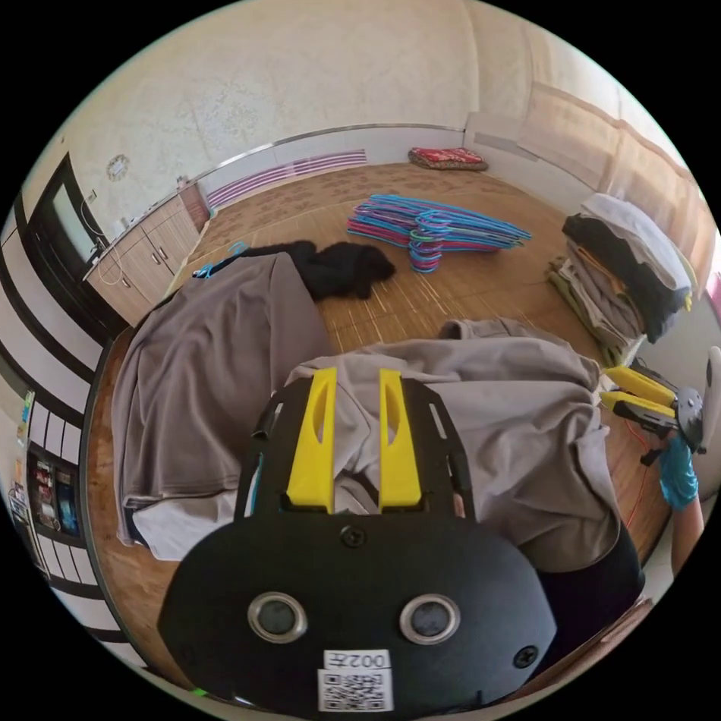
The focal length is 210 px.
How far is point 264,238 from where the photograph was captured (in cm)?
70.2

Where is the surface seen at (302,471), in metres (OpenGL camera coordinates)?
(-0.020, -0.038, -0.066)

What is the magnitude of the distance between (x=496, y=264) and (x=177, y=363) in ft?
2.638

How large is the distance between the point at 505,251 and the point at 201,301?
868 mm

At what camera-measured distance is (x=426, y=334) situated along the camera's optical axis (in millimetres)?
369

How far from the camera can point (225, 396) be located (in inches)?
12.20

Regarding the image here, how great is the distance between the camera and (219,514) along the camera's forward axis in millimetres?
196

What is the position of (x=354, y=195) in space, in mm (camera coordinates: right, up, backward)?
(-29, 801, -864)

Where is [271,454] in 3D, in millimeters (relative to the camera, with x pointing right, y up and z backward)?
(-33, -35, -71)

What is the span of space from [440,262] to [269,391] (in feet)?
1.581

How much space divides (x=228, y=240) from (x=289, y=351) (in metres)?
0.871

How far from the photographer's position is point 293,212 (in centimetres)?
83.1

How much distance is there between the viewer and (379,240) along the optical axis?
56.6 cm

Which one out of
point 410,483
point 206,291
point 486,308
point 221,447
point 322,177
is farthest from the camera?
point 322,177

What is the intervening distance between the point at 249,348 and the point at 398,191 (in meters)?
1.031

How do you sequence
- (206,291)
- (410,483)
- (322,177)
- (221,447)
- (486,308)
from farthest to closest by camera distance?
(322,177) → (206,291) → (486,308) → (221,447) → (410,483)

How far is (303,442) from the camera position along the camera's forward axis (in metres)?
0.076

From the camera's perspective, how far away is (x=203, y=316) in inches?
16.76

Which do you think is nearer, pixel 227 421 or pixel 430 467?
pixel 430 467

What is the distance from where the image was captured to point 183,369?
1.122 ft

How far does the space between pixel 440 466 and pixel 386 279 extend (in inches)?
17.72

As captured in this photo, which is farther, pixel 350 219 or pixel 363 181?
pixel 363 181
